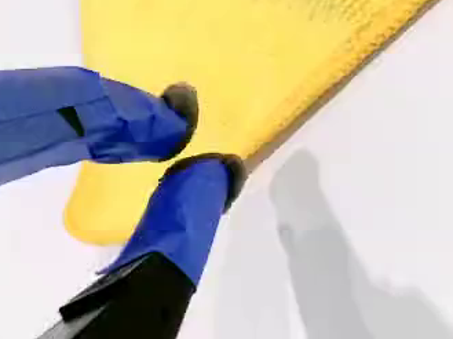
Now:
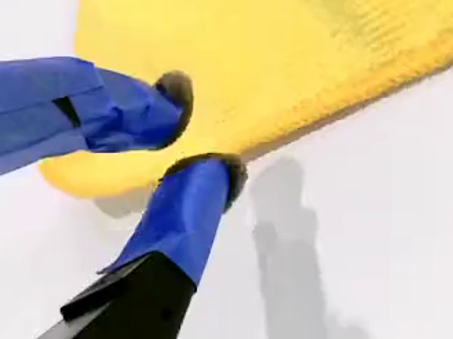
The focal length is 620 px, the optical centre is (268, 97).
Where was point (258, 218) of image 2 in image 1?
[279, 218]
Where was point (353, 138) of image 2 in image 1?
[348, 112]
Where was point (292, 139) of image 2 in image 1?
[292, 132]
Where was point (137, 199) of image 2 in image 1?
hidden
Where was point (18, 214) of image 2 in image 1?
[56, 282]
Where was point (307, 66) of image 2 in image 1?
[292, 56]
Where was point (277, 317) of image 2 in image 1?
[312, 311]
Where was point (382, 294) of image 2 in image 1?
[405, 256]
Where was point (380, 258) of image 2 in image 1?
[397, 221]
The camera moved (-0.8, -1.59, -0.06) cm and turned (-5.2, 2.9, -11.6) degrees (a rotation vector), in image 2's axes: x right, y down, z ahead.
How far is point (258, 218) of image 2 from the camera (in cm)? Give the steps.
In image 1: (279, 218)
Lens distortion: small
Corrected for the turn = (279, 218) rotated by (5.2, -2.9, 11.6) degrees = (229, 158)
Parallax in y = 158 - 218 = -60 px
Pixels from centre = 158 - 97 = 61 px
Depth = (focal length * move down - pixels from centre * move ahead) / parallax = (620 * (-1.59) - 61 * (-0.06)) / (-60) = (-985.8 - (-3.66)) / (-60) = -982.14 / (-60) = 16.4 cm
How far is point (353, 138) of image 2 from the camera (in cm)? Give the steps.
In image 1: (348, 112)
Lens distortion: small
Corrected for the turn = (348, 112) rotated by (5.2, -2.9, 11.6) degrees = (318, 69)
Parallax in y = 69 - 138 = -69 px
Pixels from centre = 69 - 97 = -28 px
Depth = (focal length * move down - pixels from centre * move ahead) / parallax = (620 * (-1.59) - (-28) * (-0.06)) / (-69) = (-985.8 - 1.68) / (-69) = -987.48 / (-69) = 14.3 cm
